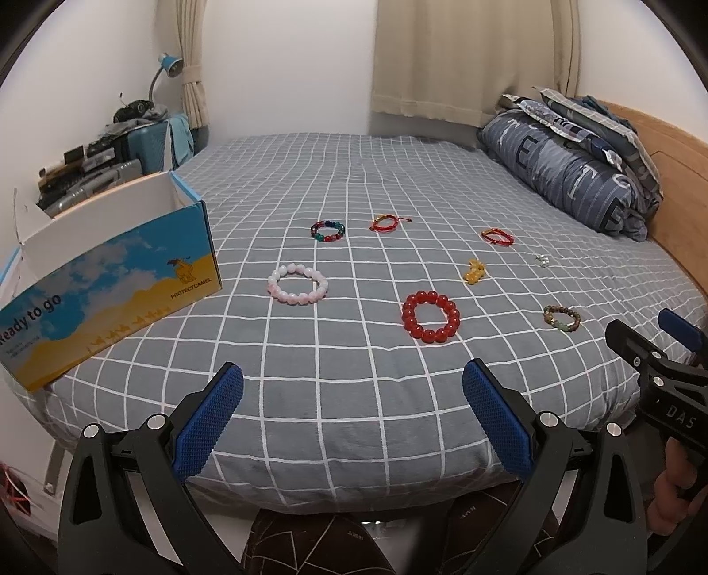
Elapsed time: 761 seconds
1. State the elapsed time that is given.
The elapsed time is 761 seconds.
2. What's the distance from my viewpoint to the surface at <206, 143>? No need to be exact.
About 115 cm.
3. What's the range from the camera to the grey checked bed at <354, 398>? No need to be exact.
About 22 cm.
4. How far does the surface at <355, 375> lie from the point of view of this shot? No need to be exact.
About 23 cm.
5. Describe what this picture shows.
Several bracelets and small trinkets are spread out on a grey bed with white grid lines, with an open printed box on the left and black gripper jaws with blue pads in the foreground.
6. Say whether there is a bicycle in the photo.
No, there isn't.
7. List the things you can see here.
There are beaded bracelets, red cord bracelets, a small yellow trinket, an open printed box, a bed, folded bedding, curtains, a blue lamp and gripper jaws.
